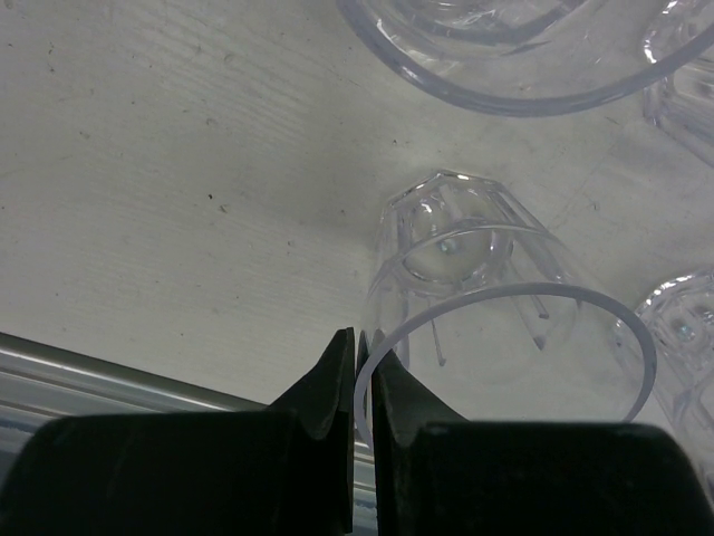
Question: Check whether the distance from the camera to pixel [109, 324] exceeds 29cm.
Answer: No

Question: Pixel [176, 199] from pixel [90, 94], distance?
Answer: 4.7cm

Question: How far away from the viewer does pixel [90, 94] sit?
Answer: 15.7cm

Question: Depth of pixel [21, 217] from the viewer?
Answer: 18.5cm

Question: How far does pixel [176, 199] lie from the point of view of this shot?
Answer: 18.1cm

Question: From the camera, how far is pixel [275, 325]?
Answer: 22.1cm

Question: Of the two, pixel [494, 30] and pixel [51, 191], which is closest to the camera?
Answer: Pixel [494, 30]

